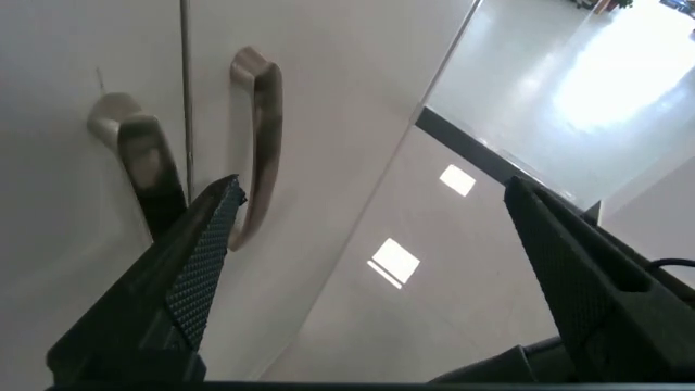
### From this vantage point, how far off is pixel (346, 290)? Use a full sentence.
The camera is separated from pixel (346, 290) by 868 mm.

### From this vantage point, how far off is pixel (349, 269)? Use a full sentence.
The camera is separated from pixel (349, 269) by 916 mm.

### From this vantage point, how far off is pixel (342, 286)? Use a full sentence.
The camera is separated from pixel (342, 286) by 870 mm.

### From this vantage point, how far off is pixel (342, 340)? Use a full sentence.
The camera is separated from pixel (342, 340) by 782 mm.

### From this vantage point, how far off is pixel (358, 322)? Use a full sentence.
The camera is separated from pixel (358, 322) by 825 mm.

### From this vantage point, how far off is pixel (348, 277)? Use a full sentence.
The camera is separated from pixel (348, 277) by 891 mm.

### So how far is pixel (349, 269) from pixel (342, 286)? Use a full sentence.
Pixel (349, 269) and pixel (342, 286) are 58 mm apart.

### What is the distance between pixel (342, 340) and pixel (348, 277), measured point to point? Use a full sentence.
A straight line from pixel (342, 340) to pixel (348, 277) would be 160 mm long.

